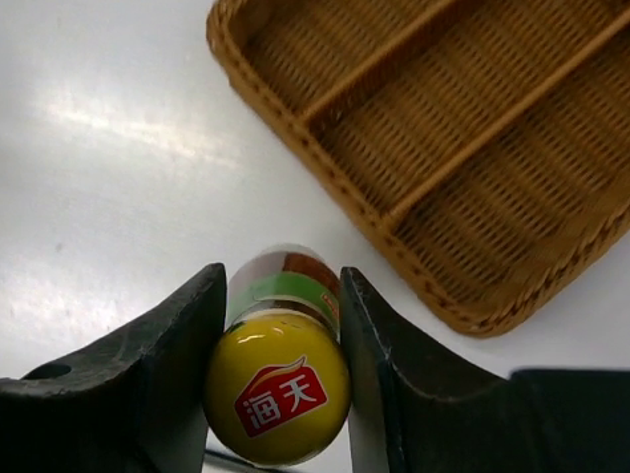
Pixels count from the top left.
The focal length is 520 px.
Which one is more in the foreground, the spot at pixel x=162, y=413 or the spot at pixel x=347, y=7?
the spot at pixel x=162, y=413
Estimate depth: the spot at pixel x=407, y=157.
roughly 396 mm
In this picture, how far from the camera is the spot at pixel x=263, y=266?
roughly 160 mm
In the actual world, the spot at pixel x=55, y=241 is how far from the spot at pixel x=347, y=7?
roughly 289 mm
